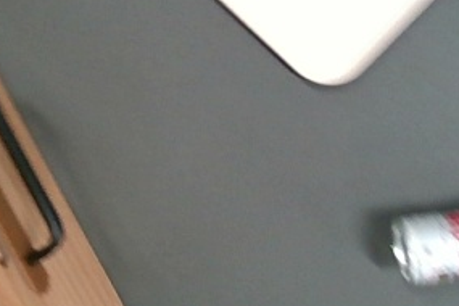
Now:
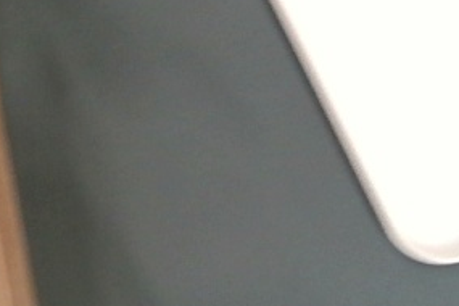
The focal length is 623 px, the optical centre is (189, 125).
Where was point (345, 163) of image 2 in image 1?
[256, 38]
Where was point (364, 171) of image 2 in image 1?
[270, 38]
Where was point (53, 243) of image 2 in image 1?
[78, 173]
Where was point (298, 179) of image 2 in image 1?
[229, 61]
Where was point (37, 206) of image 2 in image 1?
[57, 151]
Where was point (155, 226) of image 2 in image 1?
[143, 133]
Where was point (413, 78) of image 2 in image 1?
out of view
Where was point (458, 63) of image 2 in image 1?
out of view
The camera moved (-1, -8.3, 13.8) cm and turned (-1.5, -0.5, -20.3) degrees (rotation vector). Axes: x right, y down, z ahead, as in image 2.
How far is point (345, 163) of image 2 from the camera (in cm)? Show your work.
Same point in image 1: (256, 38)
Lens distortion: small
Without the rotation = (256, 38) rotated by (1.5, 0.5, 20.3) degrees = (291, 51)
Parallax in y = 51 - 163 = -112 px
Pixels from centre = 51 - 125 = -74 px
Depth = (focal length × move down - pixels from centre × move ahead) / parallax = (623 × (-8.3) - (-74) × 13.8) / (-112) = (-5170.9 - (-1021.2)) / (-112) = -4149.7 / (-112) = 37.1 cm
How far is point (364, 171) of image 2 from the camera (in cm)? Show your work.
Same point in image 1: (270, 38)
Lens distortion: small
Without the rotation = (270, 38) rotated by (1.5, 0.5, 20.3) degrees = (304, 56)
Parallax in y = 56 - 171 = -115 px
Pixels from centre = 56 - 125 = -69 px
Depth = (focal length × move down - pixels from centre × move ahead) / parallax = (623 × (-8.3) - (-69) × 13.8) / (-115) = (-5170.9 - (-952.2)) / (-115) = -4218.7 / (-115) = 36.7 cm
